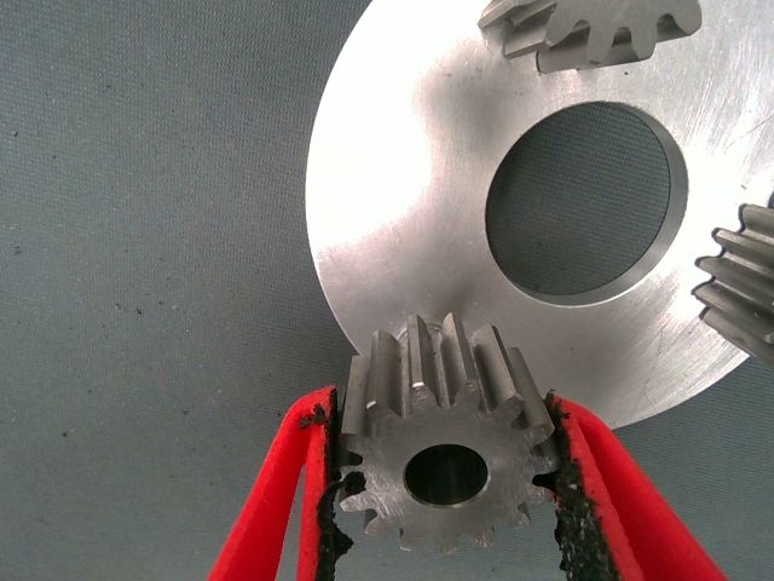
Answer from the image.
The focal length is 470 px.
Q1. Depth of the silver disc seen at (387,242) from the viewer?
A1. 11.7 centimetres

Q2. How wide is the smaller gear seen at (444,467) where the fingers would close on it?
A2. 3.5 centimetres

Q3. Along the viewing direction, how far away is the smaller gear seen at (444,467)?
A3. 8.9 centimetres

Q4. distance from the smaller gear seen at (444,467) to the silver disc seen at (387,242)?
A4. 5.5 centimetres

